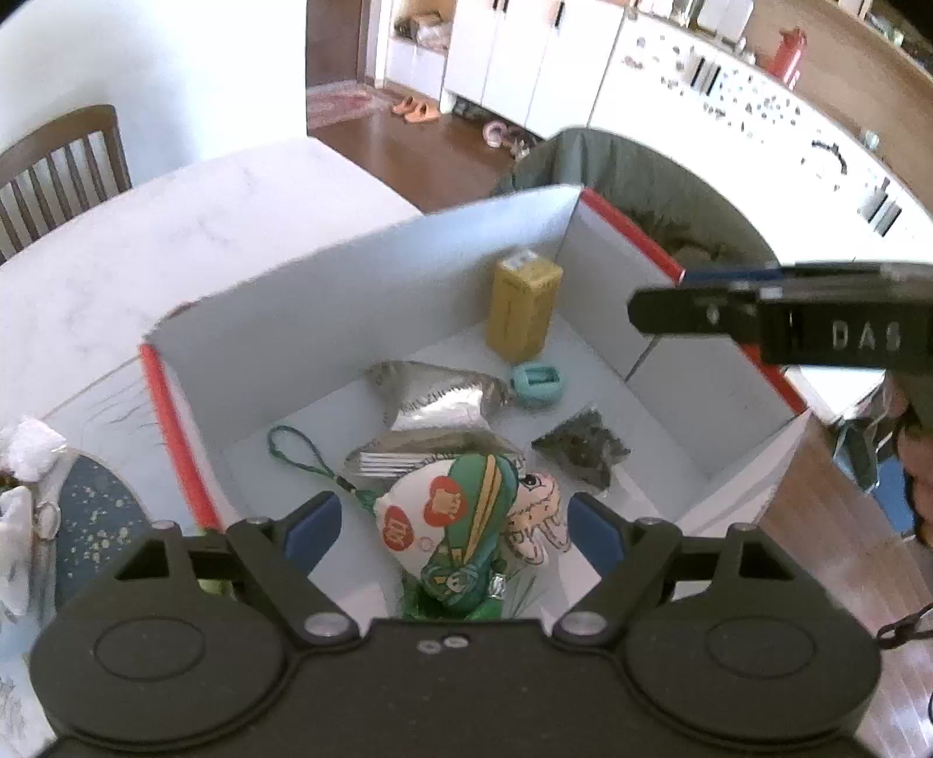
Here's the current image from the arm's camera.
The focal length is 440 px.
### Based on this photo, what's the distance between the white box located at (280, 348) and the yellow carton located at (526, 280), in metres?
Around 0.148 metres, point to point.

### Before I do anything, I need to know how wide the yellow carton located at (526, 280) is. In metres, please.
The yellow carton located at (526, 280): about 0.041 metres.

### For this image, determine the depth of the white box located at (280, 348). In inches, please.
It's roughly 8.4 inches from the lens.

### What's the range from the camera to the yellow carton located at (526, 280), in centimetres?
The yellow carton located at (526, 280) sits about 25.5 centimetres away.

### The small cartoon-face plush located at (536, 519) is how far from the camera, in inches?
It's 8.7 inches away.

